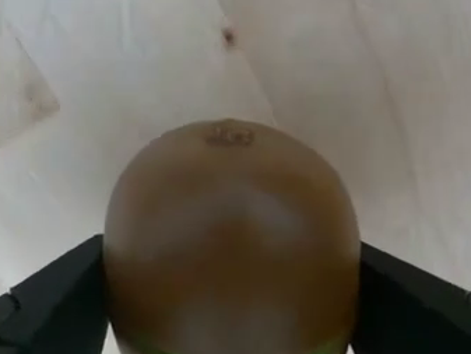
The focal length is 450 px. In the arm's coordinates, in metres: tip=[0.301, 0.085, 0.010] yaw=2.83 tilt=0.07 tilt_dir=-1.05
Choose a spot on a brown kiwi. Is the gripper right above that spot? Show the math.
Brown kiwi: pixel (228, 281)
Where the gripper would land: (228, 260)
Error right in the picture: about -0.001 m
Error up in the picture: about 0.011 m, ignoring height (the point only appears below the landing spot because of the viewpoint)
Picture right, in the arm's axes = (cos(yaw), sin(yaw)) = (cos(2.83), sin(2.83)) = (-0.952, 0.307)
Picture up, in the arm's axes = (-sin(yaw), cos(yaw)) = (-0.307, -0.952)
Move = error right * picture right + error up * picture up = -0.001 * (-0.952, 0.307) + 0.011 * (-0.307, -0.952) = (-0.002, -0.011) m
Goal = tip + move = (0.301, 0.085) + (-0.002, -0.011) = (0.299, 0.074) m
Distance to move = sqrt((-0.002)^2 + (-0.011)^2) = 0.011 m
Lined up (within 0.02 m)? 0.011 < 0.02, so yes
